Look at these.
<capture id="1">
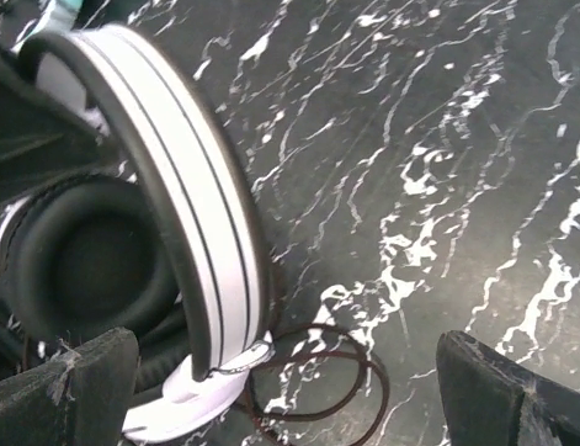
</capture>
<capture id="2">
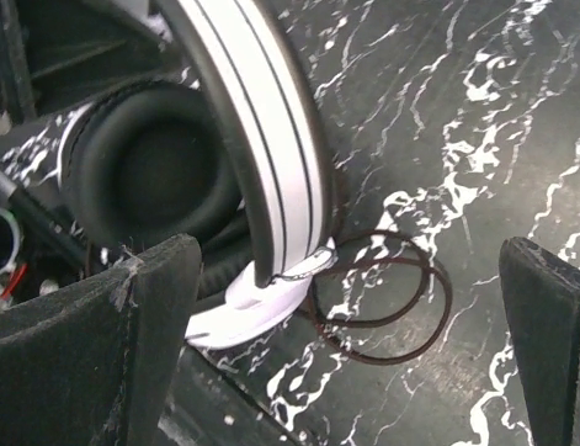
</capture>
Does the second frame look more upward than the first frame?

no

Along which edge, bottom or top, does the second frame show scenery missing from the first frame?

bottom

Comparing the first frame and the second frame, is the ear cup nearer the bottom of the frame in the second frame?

no

